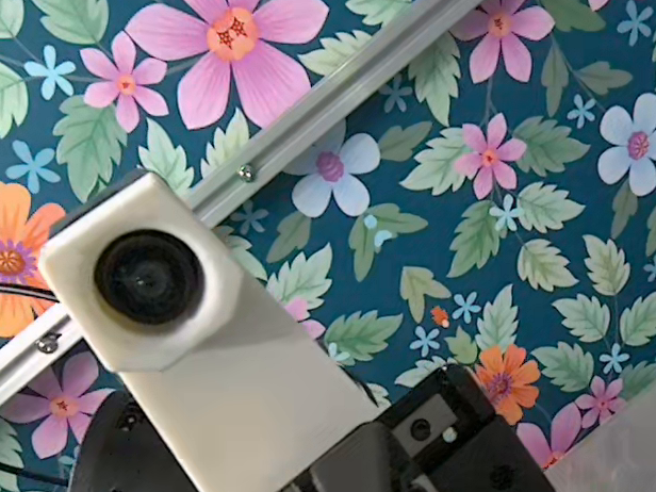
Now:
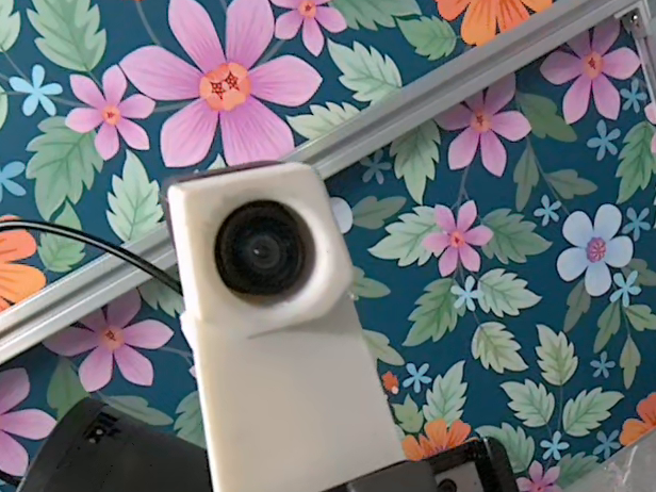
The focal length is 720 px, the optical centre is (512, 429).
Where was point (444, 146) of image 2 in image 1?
[464, 59]
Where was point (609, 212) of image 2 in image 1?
[649, 102]
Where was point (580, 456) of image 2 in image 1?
[642, 365]
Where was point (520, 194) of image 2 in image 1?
[550, 98]
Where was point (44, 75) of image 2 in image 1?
[55, 54]
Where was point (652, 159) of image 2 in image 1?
out of view
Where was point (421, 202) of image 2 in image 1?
[447, 124]
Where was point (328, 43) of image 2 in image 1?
out of view
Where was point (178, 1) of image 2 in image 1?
out of view
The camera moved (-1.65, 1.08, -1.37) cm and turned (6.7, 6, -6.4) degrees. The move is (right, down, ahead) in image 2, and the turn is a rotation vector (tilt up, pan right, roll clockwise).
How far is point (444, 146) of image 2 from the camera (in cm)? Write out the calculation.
Match in image 1: (464, 59)
Lens distortion: small, but non-square pixels can throw off triangulation
Estimated depth ≈ 67.4 cm
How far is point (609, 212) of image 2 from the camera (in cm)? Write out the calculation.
Match in image 1: (649, 102)
Lens distortion: small, but non-square pixels can throw off triangulation
Estimated depth ≈ 75.6 cm
